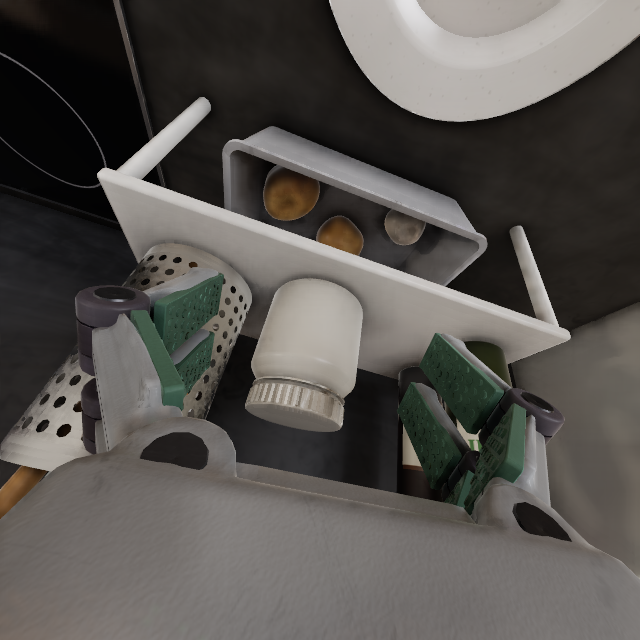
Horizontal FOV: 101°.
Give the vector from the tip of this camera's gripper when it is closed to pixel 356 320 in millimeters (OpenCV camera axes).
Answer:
(32, -16, 99)

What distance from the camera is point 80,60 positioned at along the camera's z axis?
26.0 cm

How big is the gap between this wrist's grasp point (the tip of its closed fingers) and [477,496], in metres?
0.081

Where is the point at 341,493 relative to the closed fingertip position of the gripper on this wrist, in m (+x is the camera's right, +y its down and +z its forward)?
(0.003, 0.010, -0.088)

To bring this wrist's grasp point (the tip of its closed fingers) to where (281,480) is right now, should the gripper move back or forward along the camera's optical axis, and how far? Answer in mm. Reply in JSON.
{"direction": "back", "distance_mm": 88}

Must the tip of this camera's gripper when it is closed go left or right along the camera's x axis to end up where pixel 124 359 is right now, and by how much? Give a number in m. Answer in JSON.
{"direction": "left", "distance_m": 0.041}

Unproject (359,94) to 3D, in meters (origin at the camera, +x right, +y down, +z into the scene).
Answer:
(0.037, -0.213, 0.247)

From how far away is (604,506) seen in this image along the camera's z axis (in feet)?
1.184

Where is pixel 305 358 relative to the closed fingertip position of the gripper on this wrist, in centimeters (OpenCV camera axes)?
(-1.0, 1.1, 5.8)

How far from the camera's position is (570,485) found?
40.4 cm

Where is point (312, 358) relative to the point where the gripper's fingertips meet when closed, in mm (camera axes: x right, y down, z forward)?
(-5, 11, 58)

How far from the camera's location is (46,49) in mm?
258

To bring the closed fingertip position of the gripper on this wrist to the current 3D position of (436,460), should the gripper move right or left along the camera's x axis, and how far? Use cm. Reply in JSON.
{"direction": "right", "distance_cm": 4.7}

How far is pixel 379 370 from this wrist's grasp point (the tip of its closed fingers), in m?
0.260

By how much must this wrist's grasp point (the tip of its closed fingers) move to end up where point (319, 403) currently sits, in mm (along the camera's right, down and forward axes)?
(0, 41, 51)

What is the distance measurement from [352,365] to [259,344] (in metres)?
0.076

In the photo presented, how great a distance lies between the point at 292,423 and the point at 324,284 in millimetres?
120

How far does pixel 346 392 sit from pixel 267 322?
0.087 m

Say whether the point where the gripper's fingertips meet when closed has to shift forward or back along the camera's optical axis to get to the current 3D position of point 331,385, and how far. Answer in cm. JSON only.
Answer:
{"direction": "forward", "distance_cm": 6.6}

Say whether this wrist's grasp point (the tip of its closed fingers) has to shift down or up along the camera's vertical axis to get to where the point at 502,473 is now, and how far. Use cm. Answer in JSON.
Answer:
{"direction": "down", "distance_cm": 1.7}
